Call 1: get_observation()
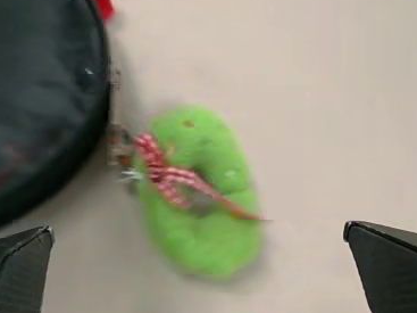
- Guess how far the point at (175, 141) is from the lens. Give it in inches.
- 7.9 inches
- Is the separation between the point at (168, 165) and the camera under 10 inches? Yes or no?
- Yes
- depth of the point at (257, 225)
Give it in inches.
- 8.1 inches
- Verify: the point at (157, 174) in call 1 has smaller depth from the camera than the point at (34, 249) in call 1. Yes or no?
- No
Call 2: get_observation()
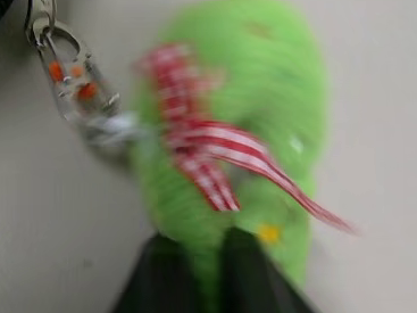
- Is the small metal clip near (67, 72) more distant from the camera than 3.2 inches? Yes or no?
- Yes
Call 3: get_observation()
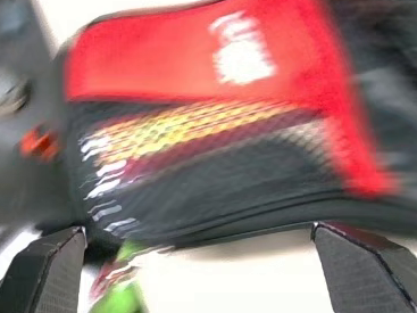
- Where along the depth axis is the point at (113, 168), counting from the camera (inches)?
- 8.4 inches
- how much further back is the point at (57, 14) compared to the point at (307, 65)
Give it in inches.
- 1.5 inches
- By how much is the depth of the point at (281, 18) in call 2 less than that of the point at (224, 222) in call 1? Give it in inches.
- 3.1 inches
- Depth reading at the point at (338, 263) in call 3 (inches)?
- 3.8 inches
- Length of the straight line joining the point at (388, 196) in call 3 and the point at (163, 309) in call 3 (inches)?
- 4.4 inches
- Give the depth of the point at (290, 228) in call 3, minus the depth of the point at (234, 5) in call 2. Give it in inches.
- 3.6 inches
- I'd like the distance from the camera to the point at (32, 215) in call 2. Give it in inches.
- 3.7 inches
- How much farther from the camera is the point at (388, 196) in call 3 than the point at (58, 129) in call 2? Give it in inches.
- 3.9 inches
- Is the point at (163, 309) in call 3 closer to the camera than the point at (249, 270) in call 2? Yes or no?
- No
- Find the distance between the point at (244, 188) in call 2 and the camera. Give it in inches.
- 3.8 inches
